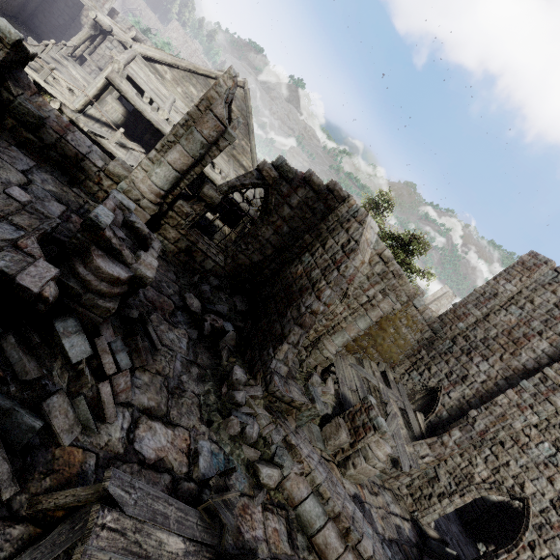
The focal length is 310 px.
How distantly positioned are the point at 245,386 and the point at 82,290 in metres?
4.78

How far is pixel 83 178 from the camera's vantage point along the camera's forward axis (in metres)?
9.03

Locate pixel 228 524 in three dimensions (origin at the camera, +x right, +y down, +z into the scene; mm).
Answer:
(-826, 3908, 4869)

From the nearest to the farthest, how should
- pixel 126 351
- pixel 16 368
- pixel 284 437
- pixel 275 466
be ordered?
pixel 16 368 < pixel 126 351 < pixel 275 466 < pixel 284 437

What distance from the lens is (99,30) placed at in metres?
16.7

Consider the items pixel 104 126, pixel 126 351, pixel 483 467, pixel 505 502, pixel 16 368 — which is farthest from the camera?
pixel 505 502

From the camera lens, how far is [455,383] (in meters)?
14.7

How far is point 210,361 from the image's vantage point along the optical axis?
8454 mm

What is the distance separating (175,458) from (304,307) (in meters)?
5.18

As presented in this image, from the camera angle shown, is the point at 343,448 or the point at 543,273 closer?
the point at 343,448

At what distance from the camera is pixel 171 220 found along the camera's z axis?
33.4 feet

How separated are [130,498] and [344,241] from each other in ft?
27.6

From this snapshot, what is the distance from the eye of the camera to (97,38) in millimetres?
18390

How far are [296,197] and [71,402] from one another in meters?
8.51

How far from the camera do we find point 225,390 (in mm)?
7577

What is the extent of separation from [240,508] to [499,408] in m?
11.9

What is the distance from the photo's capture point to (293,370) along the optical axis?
1267 cm

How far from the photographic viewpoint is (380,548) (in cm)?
724

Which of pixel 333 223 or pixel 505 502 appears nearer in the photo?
pixel 333 223

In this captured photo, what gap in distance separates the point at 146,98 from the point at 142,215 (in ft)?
23.9

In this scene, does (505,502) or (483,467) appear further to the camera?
(505,502)

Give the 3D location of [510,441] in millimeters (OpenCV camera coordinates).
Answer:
(9132, 6424, 12128)

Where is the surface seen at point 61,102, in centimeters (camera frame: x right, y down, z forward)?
(-858, -694, 1226)
